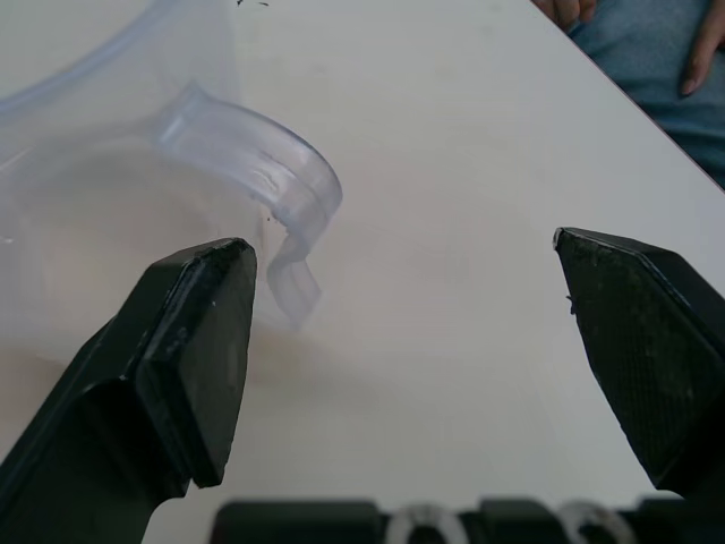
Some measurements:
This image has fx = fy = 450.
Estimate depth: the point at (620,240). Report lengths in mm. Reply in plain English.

Close to 82 mm.

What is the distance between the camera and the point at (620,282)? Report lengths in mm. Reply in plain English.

The depth is 75 mm.

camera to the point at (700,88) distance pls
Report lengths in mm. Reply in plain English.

Close to 567 mm.

